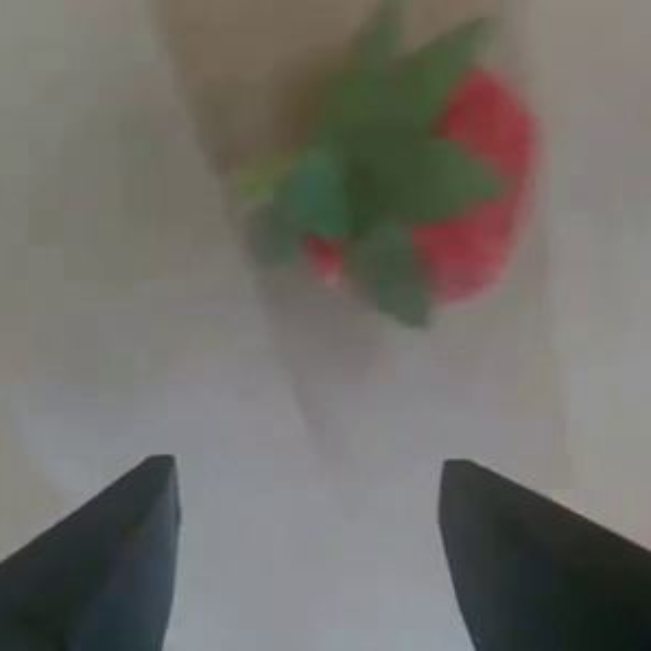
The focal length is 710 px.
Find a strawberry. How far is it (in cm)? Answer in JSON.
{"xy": [392, 204], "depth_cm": 10.6}
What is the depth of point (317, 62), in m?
0.097
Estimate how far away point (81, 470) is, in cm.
12.4
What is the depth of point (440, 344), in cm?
12.3
